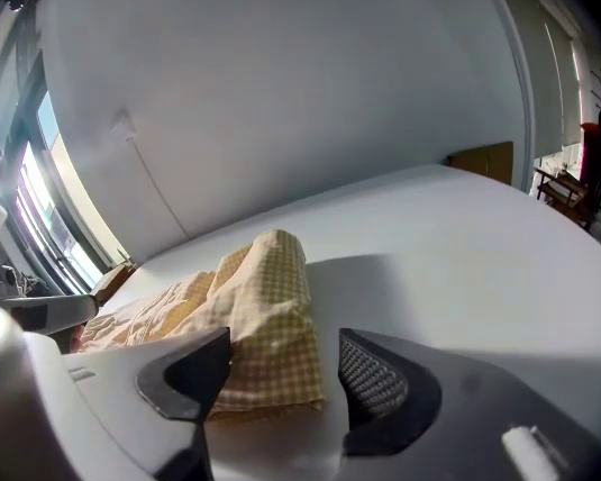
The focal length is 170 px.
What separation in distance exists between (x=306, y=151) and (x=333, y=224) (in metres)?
0.320

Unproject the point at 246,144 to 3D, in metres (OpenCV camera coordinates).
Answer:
(-0.161, -0.298, 0.470)

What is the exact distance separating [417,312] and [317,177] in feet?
1.625

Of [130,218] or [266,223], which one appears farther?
[130,218]

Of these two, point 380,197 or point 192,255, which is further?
point 192,255

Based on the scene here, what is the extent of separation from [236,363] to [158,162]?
2.261 ft

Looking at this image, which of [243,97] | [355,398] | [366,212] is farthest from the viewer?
[243,97]

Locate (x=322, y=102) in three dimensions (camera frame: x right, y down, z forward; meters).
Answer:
(0.073, -0.409, 0.430)

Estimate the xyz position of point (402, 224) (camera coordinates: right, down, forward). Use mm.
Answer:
(148, -24, 228)

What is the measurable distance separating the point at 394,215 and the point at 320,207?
0.550ft

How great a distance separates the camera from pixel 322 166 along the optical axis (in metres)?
0.523

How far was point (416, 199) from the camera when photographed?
268 mm

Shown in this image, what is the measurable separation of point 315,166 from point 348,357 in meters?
0.537

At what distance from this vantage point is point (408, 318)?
4.79 inches

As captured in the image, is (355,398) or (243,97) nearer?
(355,398)

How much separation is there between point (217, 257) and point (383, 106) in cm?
66.1

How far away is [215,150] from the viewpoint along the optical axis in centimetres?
46.6

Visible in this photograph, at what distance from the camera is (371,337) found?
68 mm

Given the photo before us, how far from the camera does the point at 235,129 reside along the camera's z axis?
1.460ft

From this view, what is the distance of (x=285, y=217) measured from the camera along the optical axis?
1.327ft

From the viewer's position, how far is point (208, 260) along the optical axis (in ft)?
1.209

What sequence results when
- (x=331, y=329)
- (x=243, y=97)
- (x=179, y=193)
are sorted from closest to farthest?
1. (x=331, y=329)
2. (x=243, y=97)
3. (x=179, y=193)

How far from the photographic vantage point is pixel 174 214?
1.818 ft
